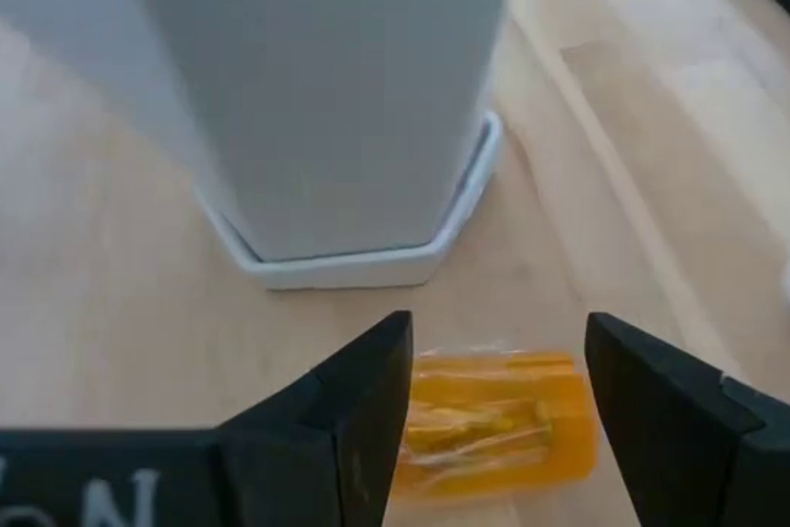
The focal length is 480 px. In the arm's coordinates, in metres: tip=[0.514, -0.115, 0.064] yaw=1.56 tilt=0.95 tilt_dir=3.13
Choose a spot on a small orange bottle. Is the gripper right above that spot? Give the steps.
Small orange bottle: at (499, 416)
Spot straight below the gripper: (493, 379)
Error right in the picture ~ 0.001 m
Error up in the picture ~ -0.009 m
Picture right, in the arm's axes = (cos(yaw), sin(yaw)) = (cos(1.56), sin(1.56)) = (0.011, 1.000)
Picture up, in the arm's axes = (-sin(yaw), cos(yaw)) = (-1.000, 0.011)
Move = error right * picture right + error up * picture up = 0.001 * (0.011, 1.000) + (-0.009) * (-1.000, 0.011) = (0.009, 0.001) m
Target = tip + move = (0.514, -0.115) + (0.009, 0.001) = (0.523, -0.114) m
Length of the move = sqrt(0.009**2 + 0.001**2) = 0.009 m
Lined up (within 0.02 m)? 0.009 < 0.02, so yes
